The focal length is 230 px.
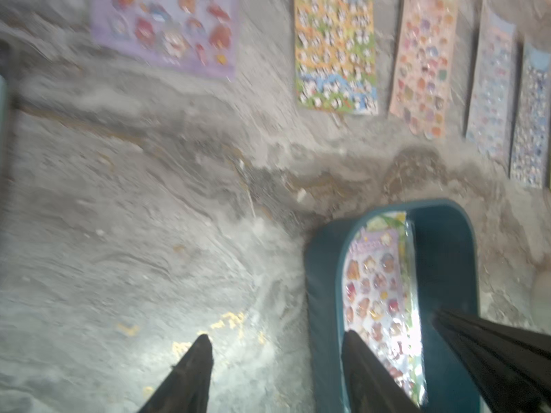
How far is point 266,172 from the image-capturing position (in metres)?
0.204

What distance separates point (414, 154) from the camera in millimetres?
276

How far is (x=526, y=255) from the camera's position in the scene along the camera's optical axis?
380 mm

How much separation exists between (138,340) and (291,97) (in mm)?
221

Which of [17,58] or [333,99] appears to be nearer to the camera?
[17,58]

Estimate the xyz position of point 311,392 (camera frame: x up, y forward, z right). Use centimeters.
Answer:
(-16.9, 22.0, 3.5)

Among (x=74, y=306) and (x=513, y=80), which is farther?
(x=513, y=80)

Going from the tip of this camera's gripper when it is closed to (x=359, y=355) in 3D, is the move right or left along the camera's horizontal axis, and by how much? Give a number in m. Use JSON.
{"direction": "right", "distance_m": 0.027}

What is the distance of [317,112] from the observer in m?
0.224

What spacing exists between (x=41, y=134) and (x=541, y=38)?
0.691m

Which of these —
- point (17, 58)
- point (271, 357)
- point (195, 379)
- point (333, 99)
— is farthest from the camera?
point (333, 99)

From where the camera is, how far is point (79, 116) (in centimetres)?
15.4

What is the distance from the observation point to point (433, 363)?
0.253 m

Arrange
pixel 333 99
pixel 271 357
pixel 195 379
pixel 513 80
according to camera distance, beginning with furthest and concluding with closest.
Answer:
pixel 513 80 > pixel 333 99 > pixel 271 357 > pixel 195 379

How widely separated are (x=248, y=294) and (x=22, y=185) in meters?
0.165

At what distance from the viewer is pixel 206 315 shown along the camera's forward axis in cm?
18.4

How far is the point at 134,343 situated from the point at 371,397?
16.7 centimetres

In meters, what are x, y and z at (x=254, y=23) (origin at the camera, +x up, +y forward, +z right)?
(0.146, 0.200, -0.018)

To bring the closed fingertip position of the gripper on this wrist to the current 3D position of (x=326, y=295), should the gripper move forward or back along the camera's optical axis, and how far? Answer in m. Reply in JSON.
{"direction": "forward", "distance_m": 0.078}

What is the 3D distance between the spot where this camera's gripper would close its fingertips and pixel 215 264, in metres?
0.106

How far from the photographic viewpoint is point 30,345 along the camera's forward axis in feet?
0.471

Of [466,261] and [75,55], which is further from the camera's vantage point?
[466,261]

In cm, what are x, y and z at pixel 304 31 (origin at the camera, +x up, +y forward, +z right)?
(15.2, 21.7, 2.7)

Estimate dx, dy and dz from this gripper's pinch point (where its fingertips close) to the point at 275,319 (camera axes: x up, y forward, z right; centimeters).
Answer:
(-4.3, 11.3, -0.1)

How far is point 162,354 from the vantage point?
0.172m

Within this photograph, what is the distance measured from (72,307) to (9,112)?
0.118m
